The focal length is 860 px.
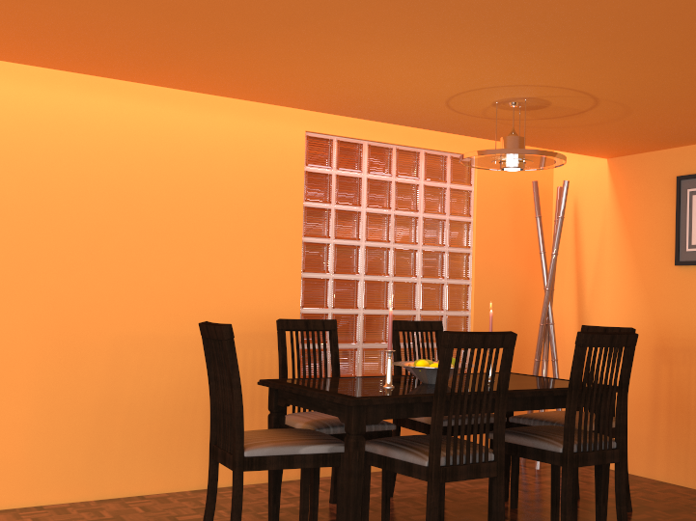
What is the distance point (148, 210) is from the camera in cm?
385

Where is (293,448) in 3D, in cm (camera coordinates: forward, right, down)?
(281, -18, 62)

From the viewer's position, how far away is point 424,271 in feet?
15.2

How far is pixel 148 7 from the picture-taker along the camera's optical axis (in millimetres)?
2511

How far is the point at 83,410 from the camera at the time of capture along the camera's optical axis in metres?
3.68

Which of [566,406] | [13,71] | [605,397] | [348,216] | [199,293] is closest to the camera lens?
[566,406]

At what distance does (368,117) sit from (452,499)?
5.80ft

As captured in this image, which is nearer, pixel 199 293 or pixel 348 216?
pixel 199 293

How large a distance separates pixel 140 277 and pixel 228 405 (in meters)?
1.19

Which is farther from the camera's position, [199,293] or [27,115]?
[199,293]

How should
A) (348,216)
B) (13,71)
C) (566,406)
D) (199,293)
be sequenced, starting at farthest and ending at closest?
1. (348,216)
2. (199,293)
3. (13,71)
4. (566,406)

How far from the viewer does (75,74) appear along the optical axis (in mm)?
3706

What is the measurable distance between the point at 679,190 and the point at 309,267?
191cm

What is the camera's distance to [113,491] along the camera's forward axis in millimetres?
3735

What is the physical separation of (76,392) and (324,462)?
135 centimetres

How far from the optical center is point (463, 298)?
15.6 feet

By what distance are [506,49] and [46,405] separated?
7.67ft

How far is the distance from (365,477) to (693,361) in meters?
2.09

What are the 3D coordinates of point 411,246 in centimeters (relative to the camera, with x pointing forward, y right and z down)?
(459, 34, -7)

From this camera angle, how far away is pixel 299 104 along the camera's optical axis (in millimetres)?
3679

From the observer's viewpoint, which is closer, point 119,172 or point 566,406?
point 566,406

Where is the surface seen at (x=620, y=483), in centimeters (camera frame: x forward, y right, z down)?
(304, 99, 81)

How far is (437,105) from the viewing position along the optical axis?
3.60 meters
